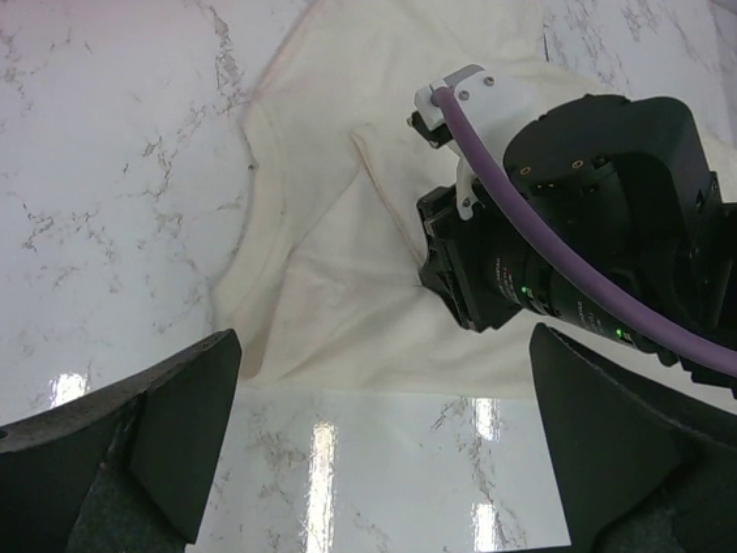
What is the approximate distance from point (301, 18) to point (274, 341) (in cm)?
27.7

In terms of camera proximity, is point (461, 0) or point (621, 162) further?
point (461, 0)

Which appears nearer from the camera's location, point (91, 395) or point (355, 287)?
point (91, 395)

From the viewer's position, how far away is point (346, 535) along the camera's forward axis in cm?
35.6

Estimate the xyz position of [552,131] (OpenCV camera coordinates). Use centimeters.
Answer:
(7.6, -6.0, 20.8)

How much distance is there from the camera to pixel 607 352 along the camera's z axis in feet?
1.594

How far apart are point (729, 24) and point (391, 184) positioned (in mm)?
662

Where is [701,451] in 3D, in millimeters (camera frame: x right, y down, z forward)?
(45, 24, 66)

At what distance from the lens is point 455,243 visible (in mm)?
296

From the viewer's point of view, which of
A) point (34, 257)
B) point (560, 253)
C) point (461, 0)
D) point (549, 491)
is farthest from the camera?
point (461, 0)

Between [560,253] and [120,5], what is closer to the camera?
[560,253]

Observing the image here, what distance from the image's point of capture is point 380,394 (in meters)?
0.388

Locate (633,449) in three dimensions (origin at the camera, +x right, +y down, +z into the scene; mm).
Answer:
(45, 30, 85)

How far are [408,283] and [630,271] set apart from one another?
8.70 inches

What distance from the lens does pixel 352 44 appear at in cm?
45.1

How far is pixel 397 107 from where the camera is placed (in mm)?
453

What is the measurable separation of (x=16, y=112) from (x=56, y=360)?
16.3 cm

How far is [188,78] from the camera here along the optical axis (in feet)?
1.266

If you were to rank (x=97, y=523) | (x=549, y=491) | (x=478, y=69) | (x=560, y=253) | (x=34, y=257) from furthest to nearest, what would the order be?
1. (x=549, y=491)
2. (x=34, y=257)
3. (x=478, y=69)
4. (x=560, y=253)
5. (x=97, y=523)

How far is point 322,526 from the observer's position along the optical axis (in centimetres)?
35.2

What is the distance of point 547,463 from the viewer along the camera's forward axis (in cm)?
43.2

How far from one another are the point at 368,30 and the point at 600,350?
0.370 meters
